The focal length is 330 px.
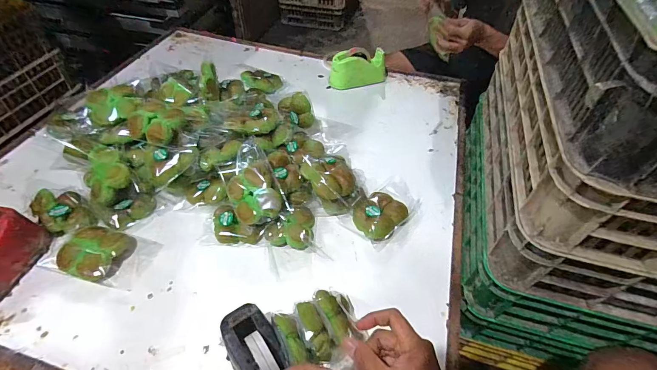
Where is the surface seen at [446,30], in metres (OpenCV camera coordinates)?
(0.309, -0.405, 0.868)

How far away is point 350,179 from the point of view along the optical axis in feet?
2.539

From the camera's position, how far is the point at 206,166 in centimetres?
74.7

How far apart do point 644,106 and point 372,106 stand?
0.819 metres

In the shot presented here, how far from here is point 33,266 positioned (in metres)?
0.668

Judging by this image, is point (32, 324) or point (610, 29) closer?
point (610, 29)

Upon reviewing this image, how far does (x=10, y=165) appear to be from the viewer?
83.0cm

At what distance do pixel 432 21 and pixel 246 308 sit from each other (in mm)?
852

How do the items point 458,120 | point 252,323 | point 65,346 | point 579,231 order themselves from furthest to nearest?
1. point 458,120
2. point 65,346
3. point 252,323
4. point 579,231

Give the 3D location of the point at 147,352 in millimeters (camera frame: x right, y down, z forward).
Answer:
(-318, 294, 583)

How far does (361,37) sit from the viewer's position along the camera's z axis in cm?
216.7

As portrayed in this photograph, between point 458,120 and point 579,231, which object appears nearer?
point 579,231

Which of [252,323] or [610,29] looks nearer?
[610,29]

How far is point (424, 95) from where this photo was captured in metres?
1.130

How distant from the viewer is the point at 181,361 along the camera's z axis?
0.579m

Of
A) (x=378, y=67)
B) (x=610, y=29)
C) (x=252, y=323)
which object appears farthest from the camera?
(x=378, y=67)

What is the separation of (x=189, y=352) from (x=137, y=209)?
0.333 metres

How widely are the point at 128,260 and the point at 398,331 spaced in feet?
1.897

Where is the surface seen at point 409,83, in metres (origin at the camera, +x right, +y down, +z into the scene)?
(0.285, -0.359, 1.173)

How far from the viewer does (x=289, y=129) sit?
2.777 feet

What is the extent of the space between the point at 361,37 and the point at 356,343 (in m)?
2.135

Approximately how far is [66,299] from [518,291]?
82.1cm

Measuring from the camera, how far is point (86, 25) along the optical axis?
1.391 m
